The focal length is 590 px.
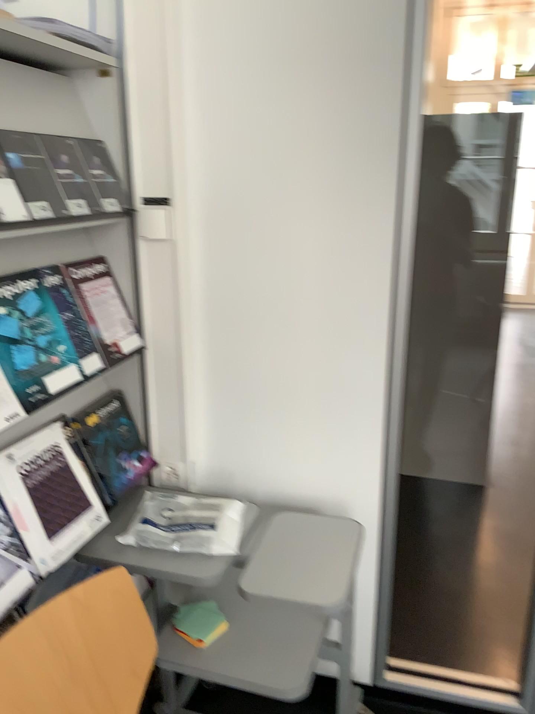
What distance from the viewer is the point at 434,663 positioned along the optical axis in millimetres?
2014

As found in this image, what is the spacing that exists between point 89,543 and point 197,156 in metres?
1.03

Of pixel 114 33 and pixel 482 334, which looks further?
pixel 482 334

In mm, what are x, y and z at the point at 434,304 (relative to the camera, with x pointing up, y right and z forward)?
(232, 866, 3041)

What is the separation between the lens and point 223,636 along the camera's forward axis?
148cm

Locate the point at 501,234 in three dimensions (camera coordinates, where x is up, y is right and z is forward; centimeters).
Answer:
(56, 114, 287)

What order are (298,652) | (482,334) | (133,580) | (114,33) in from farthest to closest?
(482,334)
(133,580)
(114,33)
(298,652)

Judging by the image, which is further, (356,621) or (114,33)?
(356,621)

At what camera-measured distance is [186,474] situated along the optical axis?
72.2 inches

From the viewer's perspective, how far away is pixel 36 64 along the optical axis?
1.32m

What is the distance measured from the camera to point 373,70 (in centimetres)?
139

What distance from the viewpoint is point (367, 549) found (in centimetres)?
171

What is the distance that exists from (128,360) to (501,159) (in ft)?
6.84

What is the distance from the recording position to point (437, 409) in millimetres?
3184

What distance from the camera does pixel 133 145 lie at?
1513mm

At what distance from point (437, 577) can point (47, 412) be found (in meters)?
1.90

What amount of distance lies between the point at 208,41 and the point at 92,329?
2.55ft

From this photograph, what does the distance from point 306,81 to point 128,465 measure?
1.10 meters

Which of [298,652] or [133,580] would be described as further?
[133,580]

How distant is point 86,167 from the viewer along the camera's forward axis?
136cm

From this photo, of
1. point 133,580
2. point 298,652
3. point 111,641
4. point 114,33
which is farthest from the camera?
point 133,580

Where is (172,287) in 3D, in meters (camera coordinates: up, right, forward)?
(0.17, -0.26, 1.64)

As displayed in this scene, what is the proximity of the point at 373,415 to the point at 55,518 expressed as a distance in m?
0.84
